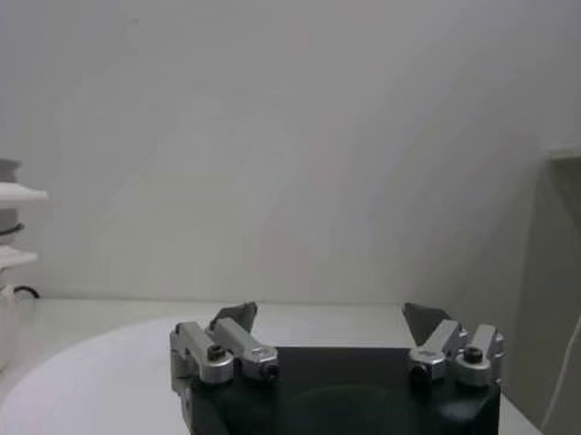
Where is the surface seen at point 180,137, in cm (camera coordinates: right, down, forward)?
(-18.2, -13.3, 65.7)

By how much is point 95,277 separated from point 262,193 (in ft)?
1.044

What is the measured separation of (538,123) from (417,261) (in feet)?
1.105

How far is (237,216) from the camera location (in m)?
0.674

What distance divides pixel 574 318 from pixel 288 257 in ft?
1.877

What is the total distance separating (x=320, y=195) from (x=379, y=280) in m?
0.190

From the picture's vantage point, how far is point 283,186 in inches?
26.43

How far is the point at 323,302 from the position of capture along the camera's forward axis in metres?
0.696

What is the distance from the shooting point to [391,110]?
663 millimetres

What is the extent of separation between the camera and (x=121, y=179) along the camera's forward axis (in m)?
0.662

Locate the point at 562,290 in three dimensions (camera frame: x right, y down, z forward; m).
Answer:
(0.526, 0.141, 0.713)

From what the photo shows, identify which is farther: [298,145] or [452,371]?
[298,145]

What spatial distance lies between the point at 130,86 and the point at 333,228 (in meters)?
0.411

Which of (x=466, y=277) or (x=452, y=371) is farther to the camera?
(x=466, y=277)

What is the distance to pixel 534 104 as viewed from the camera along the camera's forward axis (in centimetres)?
67.3

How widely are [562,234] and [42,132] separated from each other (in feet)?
3.090

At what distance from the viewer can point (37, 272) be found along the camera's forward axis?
26.54 inches

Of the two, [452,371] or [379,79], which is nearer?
[452,371]

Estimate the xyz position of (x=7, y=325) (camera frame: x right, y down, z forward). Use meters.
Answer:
(-0.292, 0.112, 0.415)

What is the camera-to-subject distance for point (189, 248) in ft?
2.224

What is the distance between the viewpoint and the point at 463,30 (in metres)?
0.651
